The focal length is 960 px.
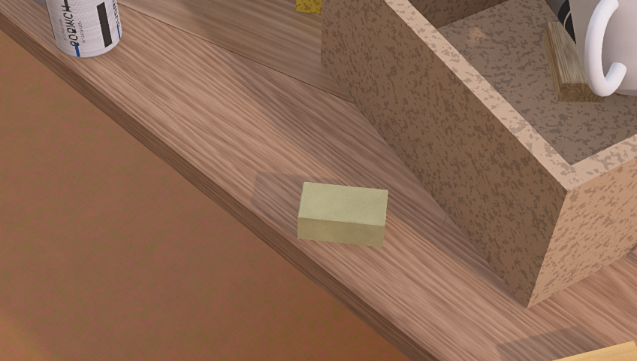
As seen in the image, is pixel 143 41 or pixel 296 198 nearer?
pixel 296 198

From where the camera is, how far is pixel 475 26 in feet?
2.566

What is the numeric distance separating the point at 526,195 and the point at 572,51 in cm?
21.7

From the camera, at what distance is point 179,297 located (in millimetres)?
1322

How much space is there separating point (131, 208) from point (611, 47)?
957mm

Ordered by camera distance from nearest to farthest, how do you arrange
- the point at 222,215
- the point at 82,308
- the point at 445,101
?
the point at 445,101 → the point at 82,308 → the point at 222,215

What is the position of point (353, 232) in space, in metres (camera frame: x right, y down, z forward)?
(0.023, 0.034, 0.633)

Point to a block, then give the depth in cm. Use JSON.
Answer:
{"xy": [342, 214], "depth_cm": 62.9}

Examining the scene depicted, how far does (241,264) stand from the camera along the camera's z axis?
4.458 feet

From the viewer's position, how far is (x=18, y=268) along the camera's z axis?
4.419 ft

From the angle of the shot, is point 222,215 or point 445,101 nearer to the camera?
point 445,101

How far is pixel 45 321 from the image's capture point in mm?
1293

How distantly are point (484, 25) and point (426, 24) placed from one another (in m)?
0.191

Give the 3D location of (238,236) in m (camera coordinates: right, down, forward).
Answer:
(-0.116, 0.081, 1.390)

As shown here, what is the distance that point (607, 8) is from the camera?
55.0 cm

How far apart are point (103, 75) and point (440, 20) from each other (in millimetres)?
272

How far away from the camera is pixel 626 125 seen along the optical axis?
2.342ft

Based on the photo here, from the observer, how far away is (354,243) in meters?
0.643
